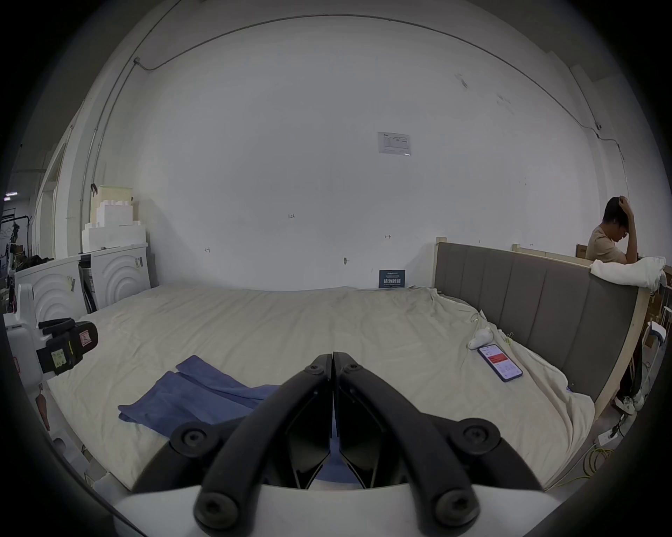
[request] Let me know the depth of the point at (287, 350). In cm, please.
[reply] 56.3cm
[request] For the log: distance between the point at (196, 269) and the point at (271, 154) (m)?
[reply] 0.994m
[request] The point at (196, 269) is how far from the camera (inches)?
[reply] 49.7in
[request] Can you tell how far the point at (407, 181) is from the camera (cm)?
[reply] 116.6cm
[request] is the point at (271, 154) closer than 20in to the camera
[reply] No
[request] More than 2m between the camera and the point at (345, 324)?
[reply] No
